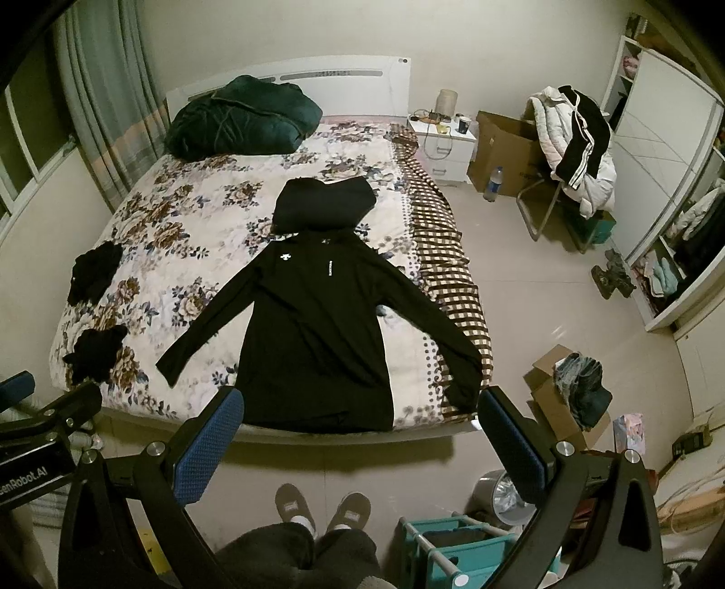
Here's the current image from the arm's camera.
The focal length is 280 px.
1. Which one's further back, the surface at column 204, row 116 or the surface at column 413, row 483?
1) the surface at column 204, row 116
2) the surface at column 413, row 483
1
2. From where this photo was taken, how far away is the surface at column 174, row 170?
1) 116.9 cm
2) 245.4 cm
1
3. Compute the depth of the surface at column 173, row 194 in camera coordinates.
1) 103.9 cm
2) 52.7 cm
1
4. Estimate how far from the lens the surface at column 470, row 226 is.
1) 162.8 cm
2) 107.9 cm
1
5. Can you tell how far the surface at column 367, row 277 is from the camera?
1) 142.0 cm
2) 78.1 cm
2
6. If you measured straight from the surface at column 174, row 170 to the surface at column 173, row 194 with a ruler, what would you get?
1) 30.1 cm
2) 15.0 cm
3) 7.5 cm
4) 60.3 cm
1
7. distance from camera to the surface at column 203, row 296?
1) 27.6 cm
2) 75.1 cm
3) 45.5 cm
2
